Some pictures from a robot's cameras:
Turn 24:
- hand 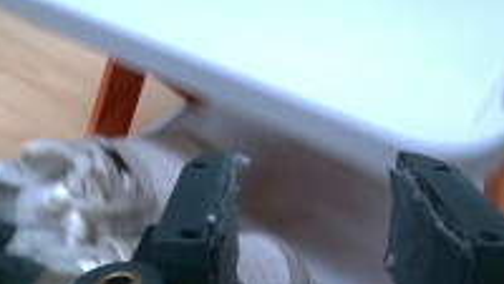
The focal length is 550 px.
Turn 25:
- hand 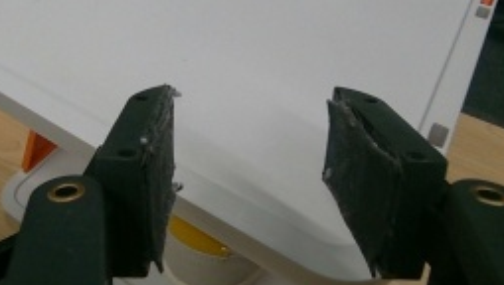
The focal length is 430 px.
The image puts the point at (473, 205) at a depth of 6.7 cm.
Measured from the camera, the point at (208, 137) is 13.9 cm away.
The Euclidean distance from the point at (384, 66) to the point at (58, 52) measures 12.7 cm.
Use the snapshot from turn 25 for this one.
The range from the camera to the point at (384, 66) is 16.6 cm.
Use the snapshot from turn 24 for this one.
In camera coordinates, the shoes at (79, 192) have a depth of 21.3 cm.
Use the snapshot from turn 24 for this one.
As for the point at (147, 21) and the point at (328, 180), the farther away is the point at (328, 180).
